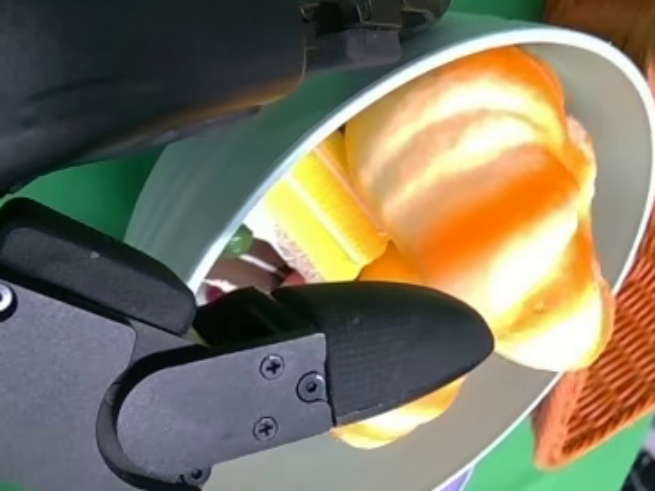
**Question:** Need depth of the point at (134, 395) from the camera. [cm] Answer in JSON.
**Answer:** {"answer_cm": 10.3}

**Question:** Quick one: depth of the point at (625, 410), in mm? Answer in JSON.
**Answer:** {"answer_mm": 421}

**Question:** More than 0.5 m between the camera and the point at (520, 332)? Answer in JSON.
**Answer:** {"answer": false}

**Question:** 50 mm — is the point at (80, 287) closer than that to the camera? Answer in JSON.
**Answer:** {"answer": false}

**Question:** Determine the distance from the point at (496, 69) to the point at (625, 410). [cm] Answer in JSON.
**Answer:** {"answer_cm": 29.6}

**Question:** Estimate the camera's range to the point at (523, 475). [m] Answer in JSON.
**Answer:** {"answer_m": 0.612}

